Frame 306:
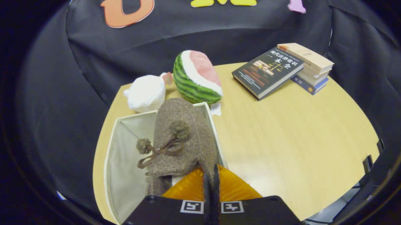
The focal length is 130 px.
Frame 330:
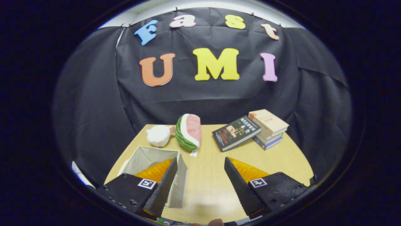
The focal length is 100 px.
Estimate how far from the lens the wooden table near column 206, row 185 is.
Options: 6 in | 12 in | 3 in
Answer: 12 in
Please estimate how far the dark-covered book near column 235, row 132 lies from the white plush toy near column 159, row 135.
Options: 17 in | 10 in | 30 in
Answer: 17 in
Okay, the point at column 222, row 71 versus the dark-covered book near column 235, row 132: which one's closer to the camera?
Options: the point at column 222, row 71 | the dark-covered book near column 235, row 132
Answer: the dark-covered book near column 235, row 132
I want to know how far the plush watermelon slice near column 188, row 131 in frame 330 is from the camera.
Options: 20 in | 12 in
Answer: 20 in
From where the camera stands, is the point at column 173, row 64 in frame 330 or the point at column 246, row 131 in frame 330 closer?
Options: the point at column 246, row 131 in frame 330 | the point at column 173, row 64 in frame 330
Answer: the point at column 246, row 131 in frame 330
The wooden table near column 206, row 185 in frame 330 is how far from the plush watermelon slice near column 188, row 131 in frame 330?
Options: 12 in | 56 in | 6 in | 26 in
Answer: 12 in
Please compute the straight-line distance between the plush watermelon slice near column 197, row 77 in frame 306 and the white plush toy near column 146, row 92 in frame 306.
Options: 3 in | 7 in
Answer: 7 in
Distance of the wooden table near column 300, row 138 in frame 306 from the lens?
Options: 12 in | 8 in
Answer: 12 in
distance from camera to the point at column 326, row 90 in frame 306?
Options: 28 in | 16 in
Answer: 16 in
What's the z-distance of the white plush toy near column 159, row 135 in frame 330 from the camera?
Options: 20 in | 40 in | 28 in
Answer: 20 in
